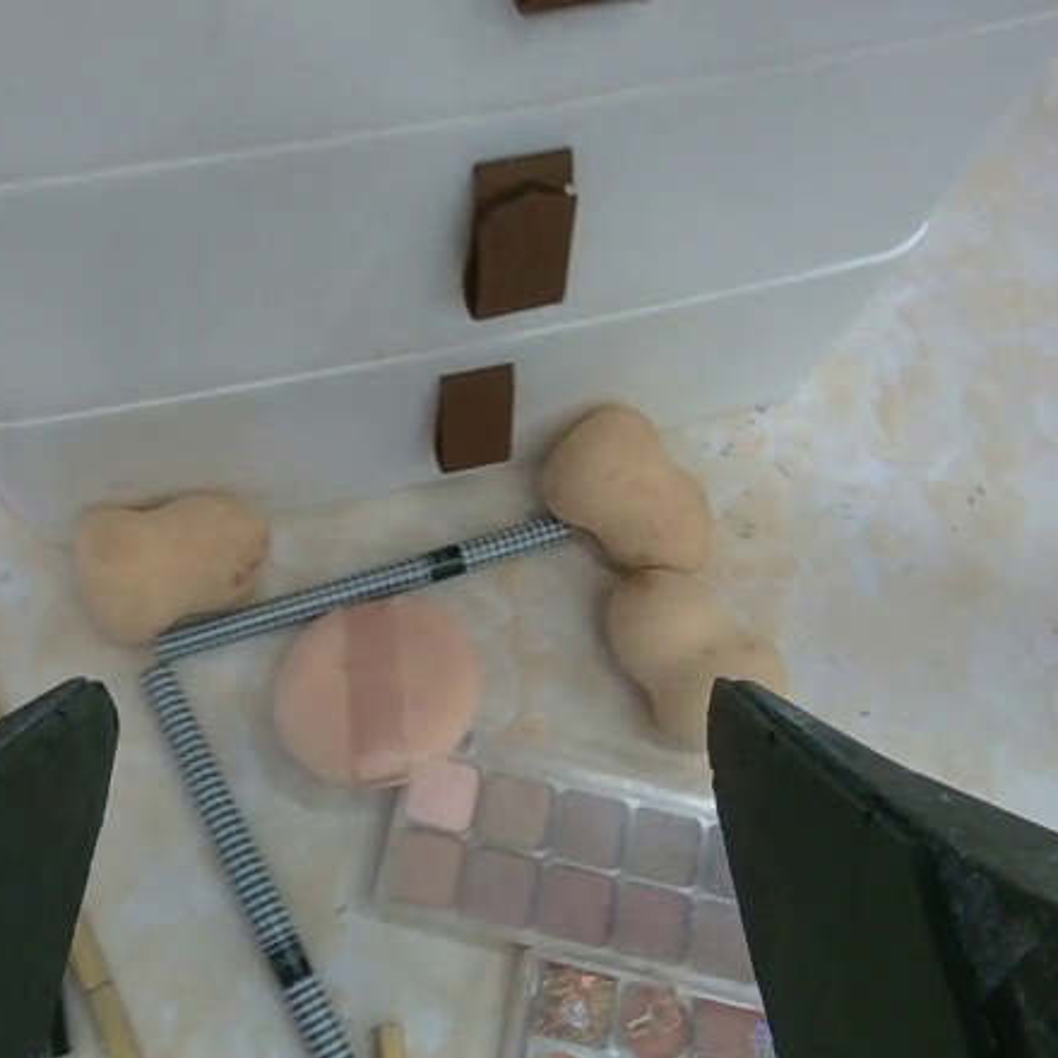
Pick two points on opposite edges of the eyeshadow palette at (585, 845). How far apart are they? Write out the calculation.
True size ~ 4.9 cm
Opposite edges: (562, 948), (601, 775)
Size in pixels = sqrt((601 - 562)**2 + (948 - 775)**2) = 177 px
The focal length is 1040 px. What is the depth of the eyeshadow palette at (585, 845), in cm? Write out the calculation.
Distance = focal length * true size / size in pixels = 1040 * 4.9 / 177 = 28.8 cm
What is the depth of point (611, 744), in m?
0.304
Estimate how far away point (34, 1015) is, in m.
0.119
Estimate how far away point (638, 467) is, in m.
0.304
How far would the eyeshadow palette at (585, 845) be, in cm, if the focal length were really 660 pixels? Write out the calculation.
Distance = focal length * true size / size in pixels = 660 * 4.9 / 177 = 18.3 cm
